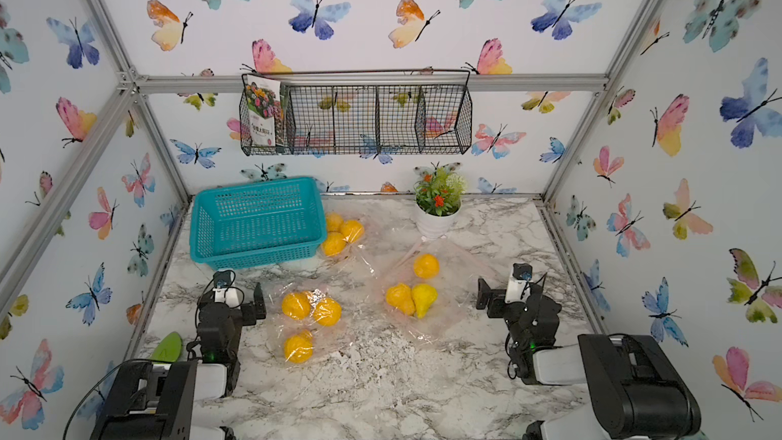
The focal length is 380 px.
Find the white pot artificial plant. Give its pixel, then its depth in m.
(439, 199), 1.014 m
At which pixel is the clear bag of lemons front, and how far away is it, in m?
(306, 319), 0.904 m
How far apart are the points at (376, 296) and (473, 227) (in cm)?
40.3
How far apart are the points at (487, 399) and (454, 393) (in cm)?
7.2
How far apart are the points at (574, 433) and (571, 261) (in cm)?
68.4
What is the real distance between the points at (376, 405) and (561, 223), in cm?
82.9
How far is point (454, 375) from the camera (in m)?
0.874
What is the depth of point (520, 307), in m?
0.810
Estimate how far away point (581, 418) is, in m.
0.556
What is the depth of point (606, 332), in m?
0.993
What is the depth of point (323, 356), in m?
0.899
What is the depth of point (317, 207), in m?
1.085
